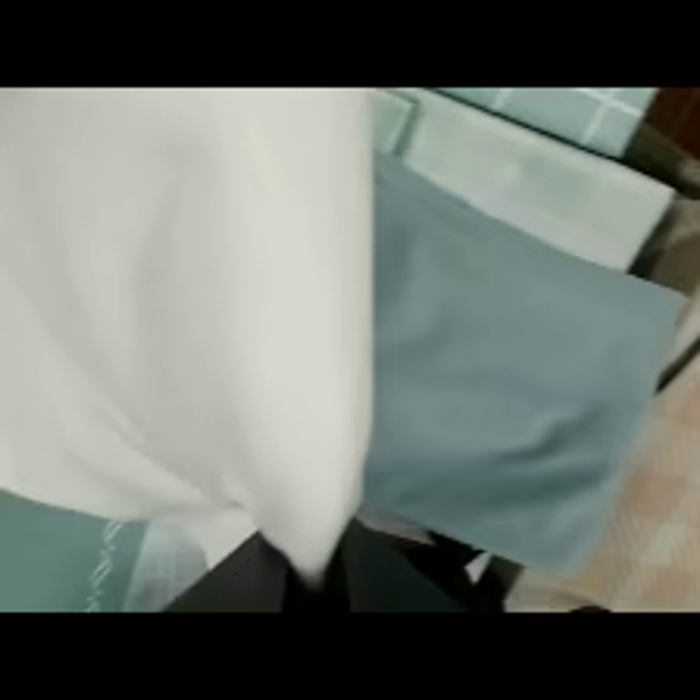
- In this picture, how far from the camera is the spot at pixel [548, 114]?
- It's roughly 39.1 centimeters from the lens.
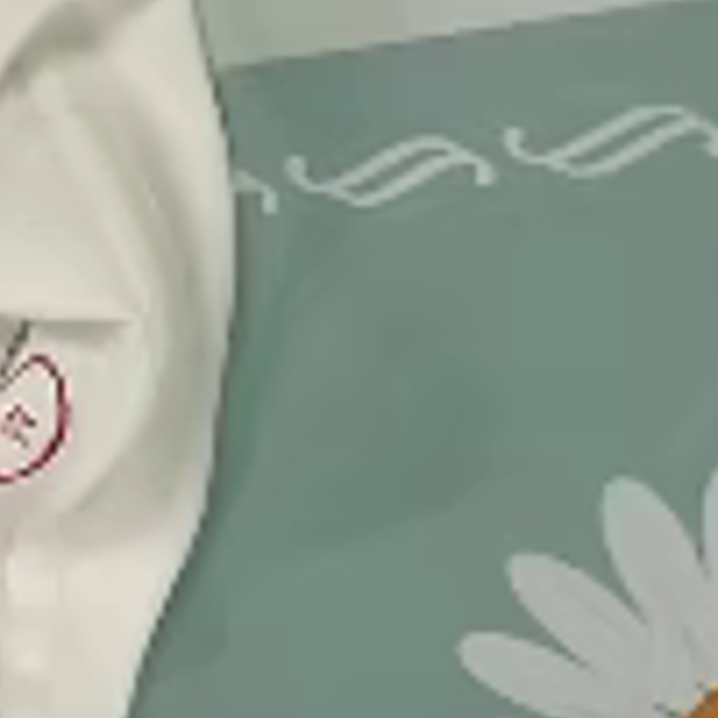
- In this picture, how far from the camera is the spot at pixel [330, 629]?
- It's roughly 30.7 centimeters from the lens.
